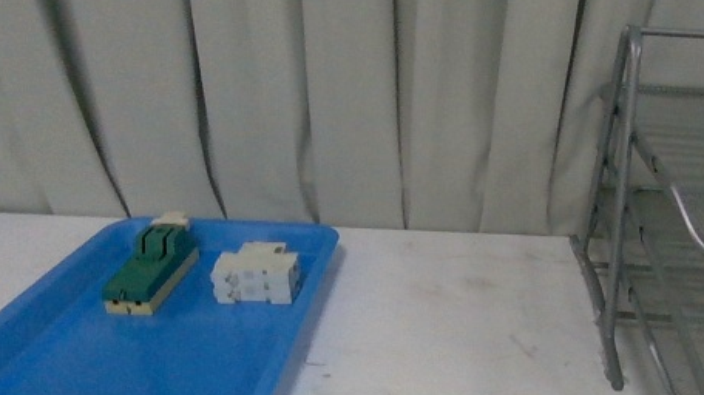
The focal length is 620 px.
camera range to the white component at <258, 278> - 58.1 cm
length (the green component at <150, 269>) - 11.3 cm
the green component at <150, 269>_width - 5.3 cm
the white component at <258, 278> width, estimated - 8.1 cm
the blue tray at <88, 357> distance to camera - 53.2 cm
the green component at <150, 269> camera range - 59.5 cm
